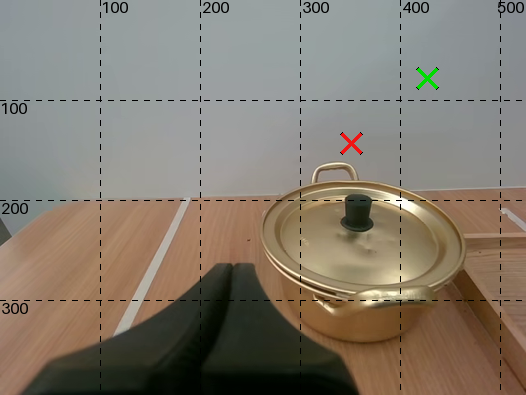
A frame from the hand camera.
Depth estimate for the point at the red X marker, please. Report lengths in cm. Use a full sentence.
In camera coordinates, the point at the red X marker has a depth of 45.5 centimeters.
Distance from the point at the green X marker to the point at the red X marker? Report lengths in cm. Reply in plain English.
Straight-line distance, the point at the red X marker to the point at the green X marker: 12.4 centimeters.
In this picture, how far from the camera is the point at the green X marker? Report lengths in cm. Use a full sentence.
In camera coordinates, the point at the green X marker has a depth of 40.6 centimeters.
